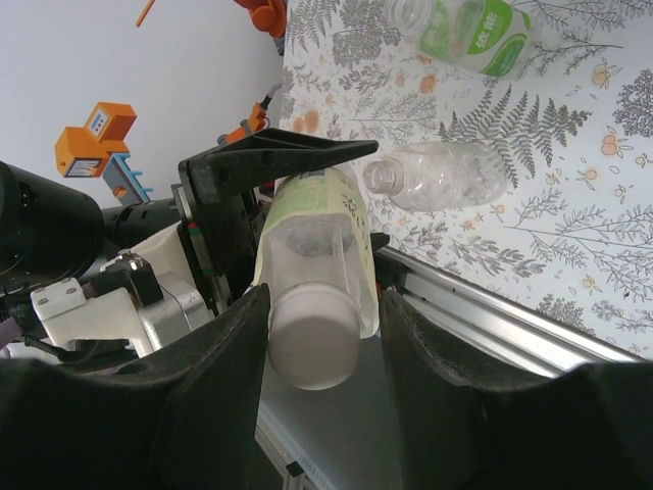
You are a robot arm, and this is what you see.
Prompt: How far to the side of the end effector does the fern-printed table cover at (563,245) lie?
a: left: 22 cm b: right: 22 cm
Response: b: right: 22 cm

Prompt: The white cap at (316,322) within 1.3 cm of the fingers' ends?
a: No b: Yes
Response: a: No

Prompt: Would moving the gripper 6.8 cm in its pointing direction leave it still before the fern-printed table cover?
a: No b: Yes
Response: b: Yes

